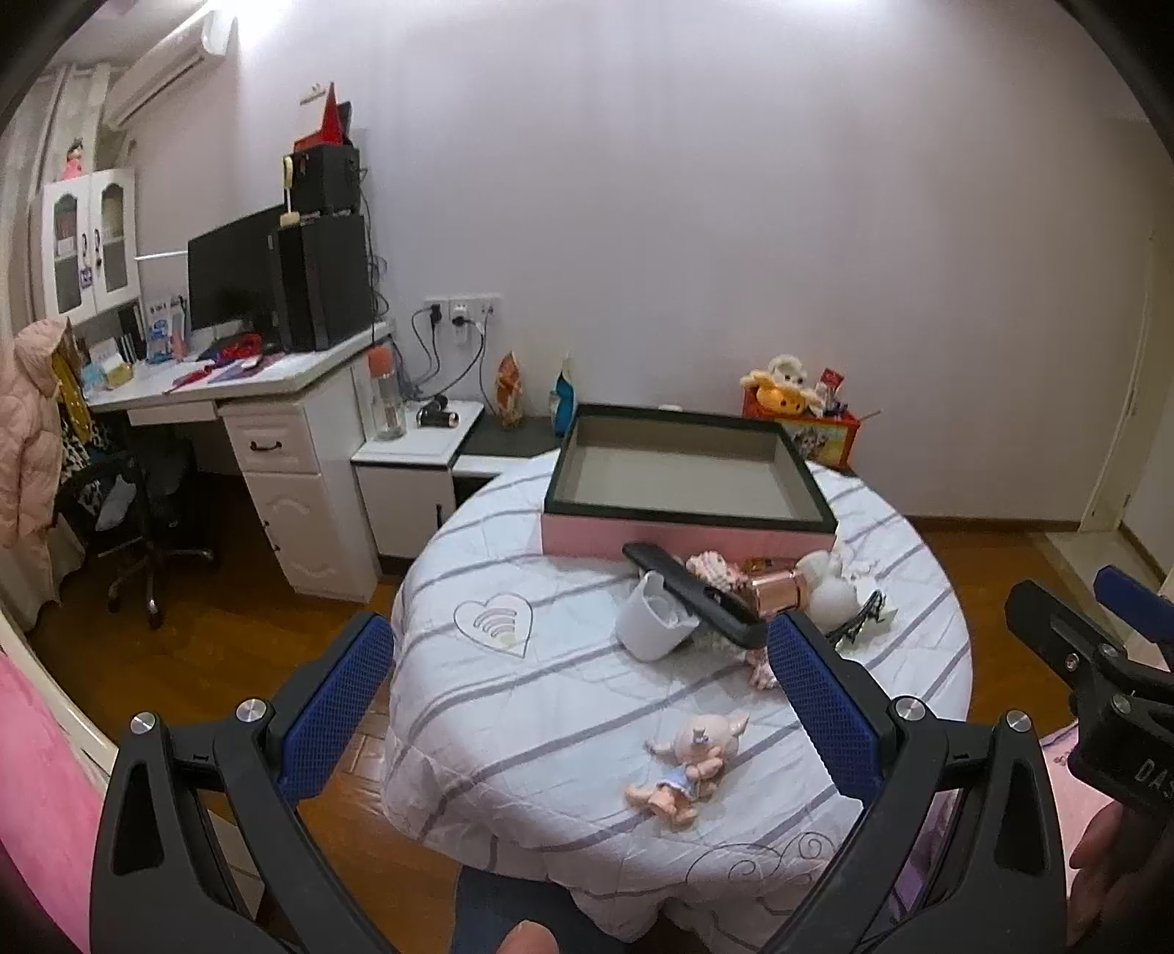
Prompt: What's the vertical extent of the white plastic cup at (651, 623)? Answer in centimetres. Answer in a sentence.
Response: The white plastic cup at (651, 623) stands 4.6 cm high.

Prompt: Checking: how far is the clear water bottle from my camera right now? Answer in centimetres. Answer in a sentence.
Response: The photo places the clear water bottle at a depth of 120.7 cm.

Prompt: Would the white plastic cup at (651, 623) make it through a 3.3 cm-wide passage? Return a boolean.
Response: False

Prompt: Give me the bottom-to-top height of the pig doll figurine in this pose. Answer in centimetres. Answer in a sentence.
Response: The pig doll figurine rises 5.1 cm from the table.

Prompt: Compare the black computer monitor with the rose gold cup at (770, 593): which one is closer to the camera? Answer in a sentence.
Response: For the black computer monitor versus the rose gold cup at (770, 593), closer to the camera is the rose gold cup.

